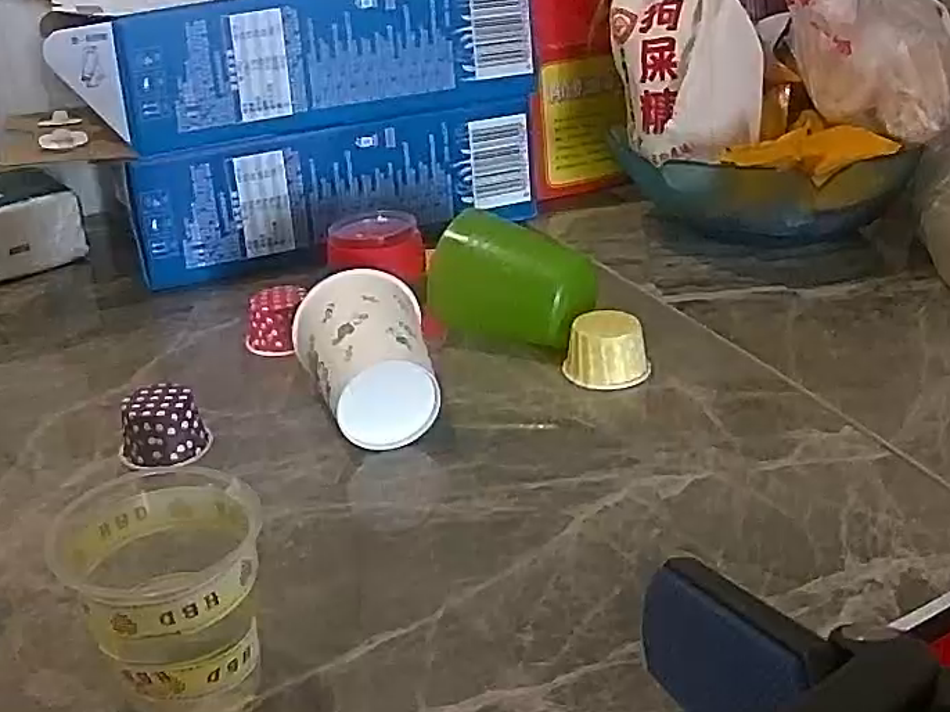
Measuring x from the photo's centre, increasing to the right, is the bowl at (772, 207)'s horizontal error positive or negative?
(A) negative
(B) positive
B
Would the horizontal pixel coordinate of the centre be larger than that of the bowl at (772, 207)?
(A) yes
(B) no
B
